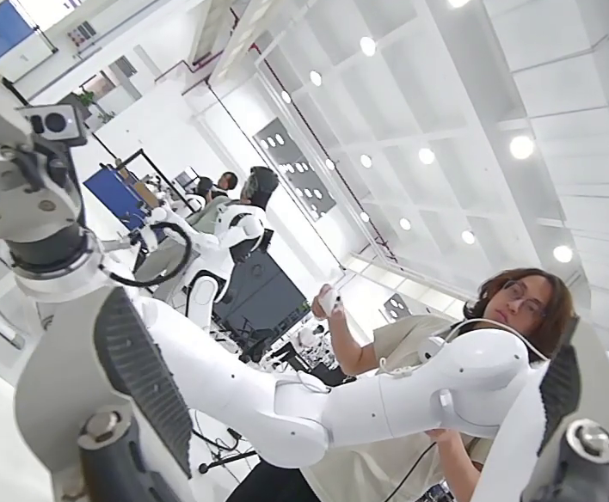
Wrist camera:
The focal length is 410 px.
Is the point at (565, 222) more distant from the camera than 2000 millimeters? Yes
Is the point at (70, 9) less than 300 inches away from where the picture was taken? Yes
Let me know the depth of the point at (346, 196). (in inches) 299.4 inches
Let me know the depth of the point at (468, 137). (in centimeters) 521.6 centimeters
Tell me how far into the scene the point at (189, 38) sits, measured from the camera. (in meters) 7.004 meters
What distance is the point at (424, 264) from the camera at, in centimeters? 732.8 centimeters
